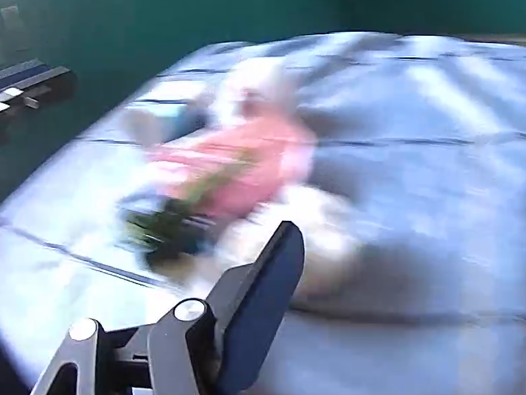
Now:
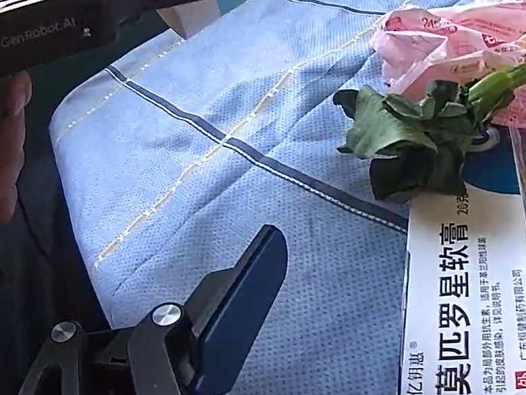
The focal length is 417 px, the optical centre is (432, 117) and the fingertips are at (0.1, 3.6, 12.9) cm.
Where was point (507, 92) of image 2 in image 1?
[204, 196]
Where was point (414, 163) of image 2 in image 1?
[165, 251]
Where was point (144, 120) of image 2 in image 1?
[26, 252]
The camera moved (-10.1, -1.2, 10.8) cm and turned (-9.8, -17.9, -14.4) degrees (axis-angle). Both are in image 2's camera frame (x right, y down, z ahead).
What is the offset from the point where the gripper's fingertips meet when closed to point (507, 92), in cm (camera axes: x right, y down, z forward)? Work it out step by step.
Match in image 1: (204, 196)
Lens distortion: too large to triangulate
Estimated depth ≈ 16.9 cm
Right of the camera = (x - centre x) · depth / focal length = (507 - 432) · 16.9 / 417 = 3.0 cm
Down from the camera = (y - centre y) · depth / focal length = (92 - 117) · 16.9 / 417 = -1.0 cm
Offset = (right, down, depth) - fingertips = (3.0, -1.0, 16.9) - (0.1, 3.6, 12.9) = (2.9, -4.6, 4.0) cm
Between the fingers? no
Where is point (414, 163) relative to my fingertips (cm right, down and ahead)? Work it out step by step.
Match in image 1: (165, 251)
Lens distortion: too large to triangulate
Estimated depth ≈ 14.7 cm
Right of the camera = (x - centre x) · depth / focal length = (414 - 432) · 14.7 / 417 = -0.6 cm
Down from the camera = (y - centre y) · depth / focal length = (163 - 117) · 14.7 / 417 = 1.6 cm
Offset = (right, down, depth) - fingertips = (-0.6, 1.6, 14.7) - (0.1, 3.6, 12.9) = (-0.7, -2.0, 1.8) cm
Between the fingers? no
